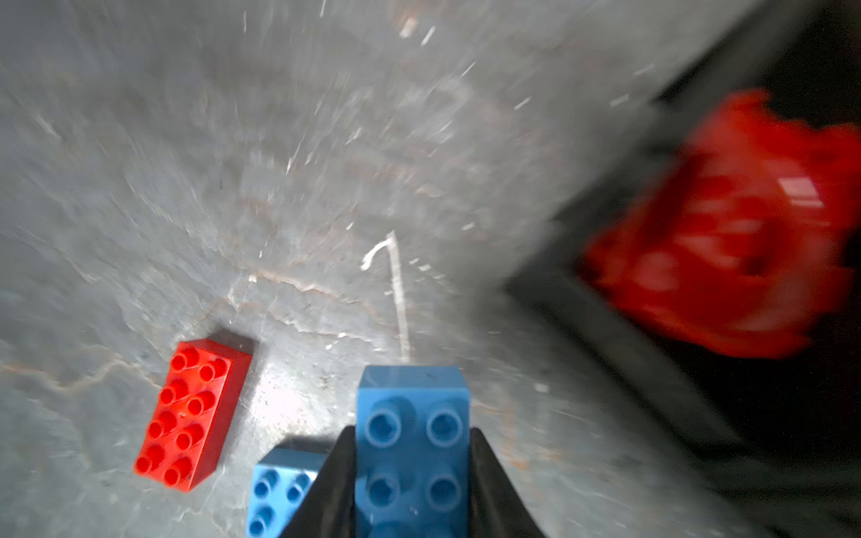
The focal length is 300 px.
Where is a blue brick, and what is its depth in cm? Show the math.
Position in the image: (410, 400)
Edge pixels: (356, 451), (468, 453)
Span in the image = √((468 − 356)² + (453 − 451)²) = 112 px
Physical span ≈ 2.8 cm
Distance from the camera = focal length × physical span ÷ span in the image = 300 × 2.8 ÷ 112 = 7.5 cm
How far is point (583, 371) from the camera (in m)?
0.17
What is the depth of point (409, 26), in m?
0.20
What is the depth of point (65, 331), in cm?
18.3
